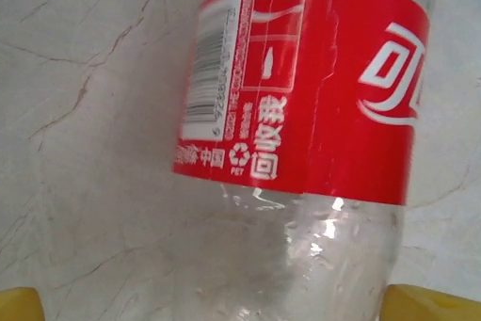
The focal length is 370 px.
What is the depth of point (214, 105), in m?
0.085
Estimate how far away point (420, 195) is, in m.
0.145
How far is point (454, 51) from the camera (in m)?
0.146
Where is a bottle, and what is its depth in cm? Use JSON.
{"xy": [307, 128], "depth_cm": 7.4}
